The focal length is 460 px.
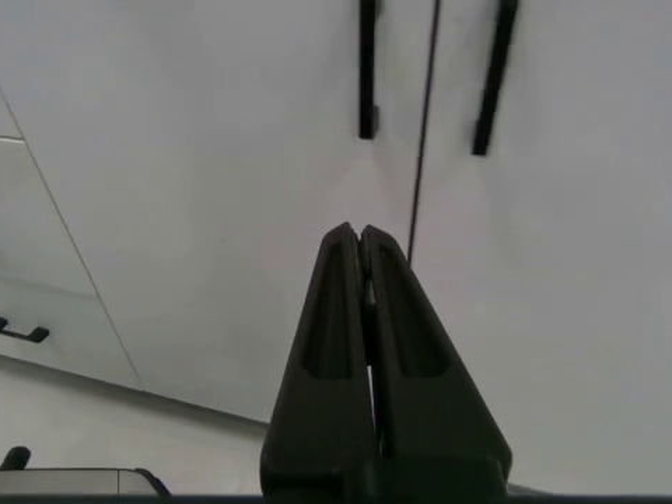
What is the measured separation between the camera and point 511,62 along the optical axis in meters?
0.29

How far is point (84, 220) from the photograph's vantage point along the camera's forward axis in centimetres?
49.7

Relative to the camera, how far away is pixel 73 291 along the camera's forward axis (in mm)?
589

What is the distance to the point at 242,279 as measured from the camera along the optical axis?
488mm

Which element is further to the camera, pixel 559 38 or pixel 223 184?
pixel 223 184

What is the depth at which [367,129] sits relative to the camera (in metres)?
0.33

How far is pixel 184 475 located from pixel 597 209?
67.3 centimetres

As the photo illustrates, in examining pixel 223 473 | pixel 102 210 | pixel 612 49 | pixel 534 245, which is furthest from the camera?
pixel 223 473

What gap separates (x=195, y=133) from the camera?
0.39 m

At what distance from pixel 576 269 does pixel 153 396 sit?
71.4 cm

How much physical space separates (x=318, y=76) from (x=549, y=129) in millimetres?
164

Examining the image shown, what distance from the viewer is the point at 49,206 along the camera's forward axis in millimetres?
498

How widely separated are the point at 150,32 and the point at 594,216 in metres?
0.36

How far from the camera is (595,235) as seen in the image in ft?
1.14

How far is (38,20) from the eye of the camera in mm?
362

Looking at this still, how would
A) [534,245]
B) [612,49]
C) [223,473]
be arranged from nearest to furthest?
[612,49] < [534,245] < [223,473]

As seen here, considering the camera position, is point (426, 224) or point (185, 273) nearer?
point (426, 224)

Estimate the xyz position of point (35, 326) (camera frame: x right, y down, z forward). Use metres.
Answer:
(-0.452, 0.113, 0.678)

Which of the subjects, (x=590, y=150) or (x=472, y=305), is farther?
(x=472, y=305)

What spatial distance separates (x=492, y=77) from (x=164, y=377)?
59.1 cm

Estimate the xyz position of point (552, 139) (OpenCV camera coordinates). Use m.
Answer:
(0.146, -0.076, 0.311)

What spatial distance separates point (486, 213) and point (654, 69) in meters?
0.14

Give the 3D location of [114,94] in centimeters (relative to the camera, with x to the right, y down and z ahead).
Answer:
(-18.9, -13.4, 38.6)
